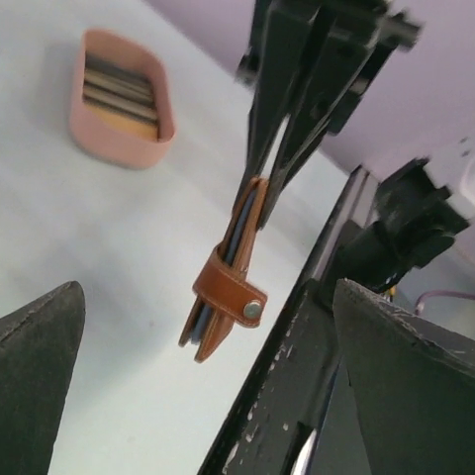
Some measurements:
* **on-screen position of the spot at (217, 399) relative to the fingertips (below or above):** Below
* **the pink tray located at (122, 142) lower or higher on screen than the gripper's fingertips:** Higher
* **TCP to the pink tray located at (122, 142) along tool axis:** 24 cm
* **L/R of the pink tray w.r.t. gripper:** Left
